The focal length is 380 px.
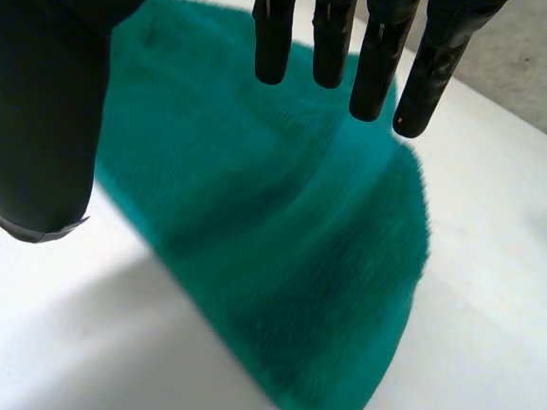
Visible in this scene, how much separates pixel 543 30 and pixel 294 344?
67.1 cm

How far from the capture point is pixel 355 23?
0.71 metres

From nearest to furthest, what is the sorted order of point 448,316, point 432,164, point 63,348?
point 63,348, point 448,316, point 432,164

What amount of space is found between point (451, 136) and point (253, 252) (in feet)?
1.09

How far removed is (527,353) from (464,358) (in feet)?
0.17

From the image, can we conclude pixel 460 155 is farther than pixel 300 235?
Yes

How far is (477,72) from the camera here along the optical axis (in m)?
0.66

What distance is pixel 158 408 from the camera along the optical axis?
140 millimetres

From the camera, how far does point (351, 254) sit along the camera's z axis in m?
0.23

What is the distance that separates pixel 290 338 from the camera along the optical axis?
0.18 metres

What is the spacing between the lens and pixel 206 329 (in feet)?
0.56

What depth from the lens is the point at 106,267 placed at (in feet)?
0.58

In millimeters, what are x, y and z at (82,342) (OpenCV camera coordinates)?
(-79, 57, 151)

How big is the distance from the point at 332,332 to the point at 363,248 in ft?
0.22

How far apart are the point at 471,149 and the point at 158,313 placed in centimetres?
39.8

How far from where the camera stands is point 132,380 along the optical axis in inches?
5.77

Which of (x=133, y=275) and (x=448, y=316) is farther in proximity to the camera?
(x=448, y=316)

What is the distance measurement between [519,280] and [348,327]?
0.540ft

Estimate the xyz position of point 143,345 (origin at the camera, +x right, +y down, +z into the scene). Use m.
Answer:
(-0.055, 0.060, 0.157)

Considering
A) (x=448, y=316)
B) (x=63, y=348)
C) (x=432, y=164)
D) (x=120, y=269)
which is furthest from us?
(x=432, y=164)

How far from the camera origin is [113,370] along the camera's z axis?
0.15 m

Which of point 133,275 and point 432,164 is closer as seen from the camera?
point 133,275

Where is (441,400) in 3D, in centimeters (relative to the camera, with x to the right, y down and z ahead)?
(8.0, 9.4, 18.1)
